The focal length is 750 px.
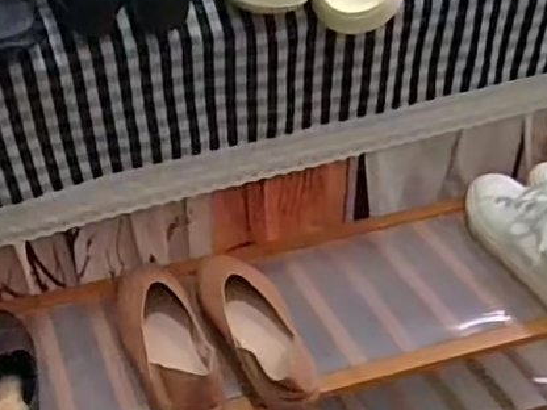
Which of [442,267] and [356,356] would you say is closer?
[356,356]

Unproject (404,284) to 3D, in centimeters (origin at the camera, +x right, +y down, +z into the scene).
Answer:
(14.9, 9.6, 93.3)

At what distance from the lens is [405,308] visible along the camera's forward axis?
0.90m

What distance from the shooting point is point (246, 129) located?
89.5cm

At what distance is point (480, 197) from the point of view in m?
1.01

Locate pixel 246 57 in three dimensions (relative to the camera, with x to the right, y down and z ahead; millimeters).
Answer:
(-34, -161, 846)

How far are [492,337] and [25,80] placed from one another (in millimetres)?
571

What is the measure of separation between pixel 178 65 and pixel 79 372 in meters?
0.35

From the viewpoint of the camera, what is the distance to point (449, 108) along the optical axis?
1017mm

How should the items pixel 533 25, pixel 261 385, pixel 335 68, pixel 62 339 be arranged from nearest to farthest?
1. pixel 261 385
2. pixel 62 339
3. pixel 335 68
4. pixel 533 25

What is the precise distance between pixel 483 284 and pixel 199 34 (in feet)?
1.45

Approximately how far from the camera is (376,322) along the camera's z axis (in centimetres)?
87.4

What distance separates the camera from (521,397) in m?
1.03

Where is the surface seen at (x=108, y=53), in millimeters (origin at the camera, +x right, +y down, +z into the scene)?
(-171, -156, 769)

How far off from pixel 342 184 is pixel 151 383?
0.42 m

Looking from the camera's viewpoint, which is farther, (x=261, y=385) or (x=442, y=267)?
(x=442, y=267)

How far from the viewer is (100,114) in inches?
31.31

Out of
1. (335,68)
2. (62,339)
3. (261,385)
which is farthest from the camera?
(335,68)

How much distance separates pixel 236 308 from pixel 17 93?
12.65 inches

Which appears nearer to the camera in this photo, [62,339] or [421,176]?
[62,339]

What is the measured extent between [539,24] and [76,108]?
22.83 inches

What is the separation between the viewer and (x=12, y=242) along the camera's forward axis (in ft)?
2.65

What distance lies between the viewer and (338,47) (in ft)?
2.92
